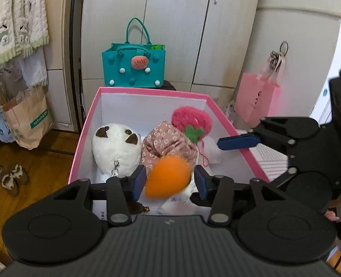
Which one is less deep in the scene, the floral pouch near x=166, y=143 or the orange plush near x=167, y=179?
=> the orange plush
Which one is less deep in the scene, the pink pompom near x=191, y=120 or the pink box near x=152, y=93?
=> the pink pompom
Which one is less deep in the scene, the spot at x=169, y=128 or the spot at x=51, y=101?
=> the spot at x=169, y=128
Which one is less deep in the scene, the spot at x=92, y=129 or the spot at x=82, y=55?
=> the spot at x=92, y=129
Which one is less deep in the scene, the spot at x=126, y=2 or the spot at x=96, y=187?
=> the spot at x=96, y=187
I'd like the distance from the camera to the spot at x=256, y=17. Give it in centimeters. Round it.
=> 84 cm
